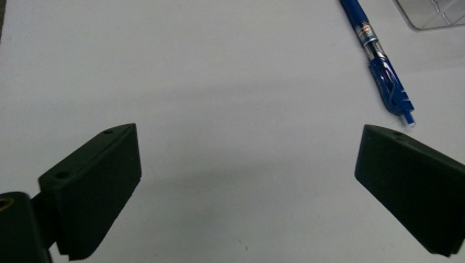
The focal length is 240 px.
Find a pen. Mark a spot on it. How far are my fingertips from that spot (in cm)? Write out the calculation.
Where the fingertips would meet: pixel (254, 145), depth ~ 11.2 cm
Pen: pixel (378, 60), depth ~ 19.1 cm
Forward = object depth - fingertip depth = 19.1 - 11.2 = 7.9 cm
Right of the fingertips ~ 10.9 cm
Down from the fingertips ~ -6.4 cm
Total distance = sqrt(forward**2 + right**2 + down**2) = sqrt(7.9**2 + 10.9**2 + (-6.4)**2) = 14.9 cm
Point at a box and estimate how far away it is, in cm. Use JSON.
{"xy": [433, 13], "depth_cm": 23.1}
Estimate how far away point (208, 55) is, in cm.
18.0
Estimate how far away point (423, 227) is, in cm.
7.1
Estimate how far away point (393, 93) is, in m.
0.18
